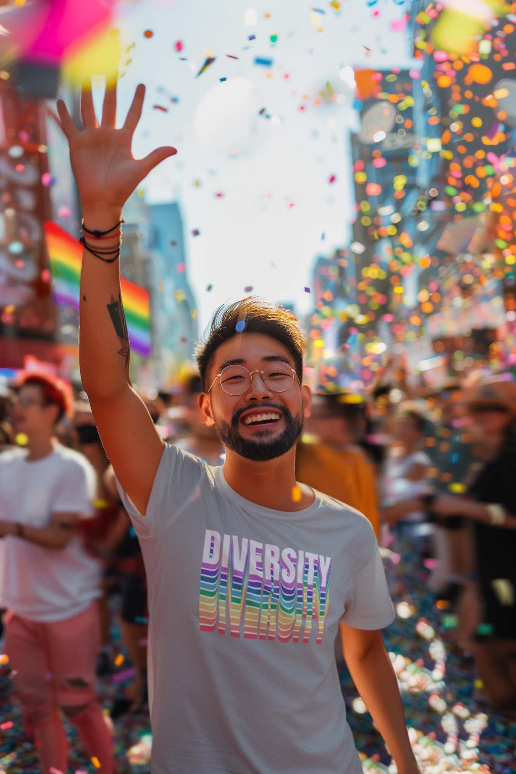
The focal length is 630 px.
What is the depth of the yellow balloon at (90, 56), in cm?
149.5
